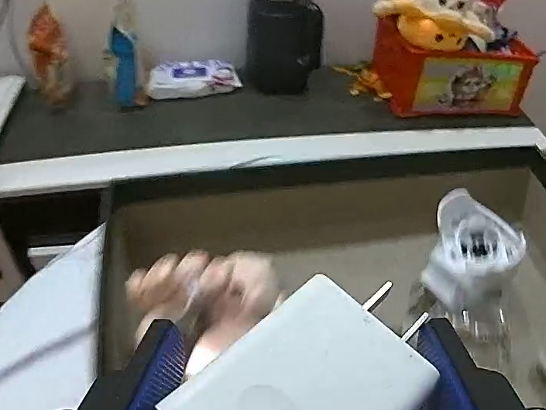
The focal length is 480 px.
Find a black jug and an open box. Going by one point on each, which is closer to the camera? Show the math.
Black jug: pixel (284, 36), depth ≈ 89.9 cm
Open box: pixel (307, 191), depth ≈ 28.2 cm
Compare the depths: 28.2 < 89.9
Closer: open box
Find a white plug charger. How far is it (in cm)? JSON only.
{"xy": [300, 404], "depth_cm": 9.1}
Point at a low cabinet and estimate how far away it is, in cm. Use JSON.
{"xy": [261, 129], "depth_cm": 91.1}
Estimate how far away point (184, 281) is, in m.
0.210
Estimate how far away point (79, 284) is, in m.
0.265
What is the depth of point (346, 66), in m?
1.118
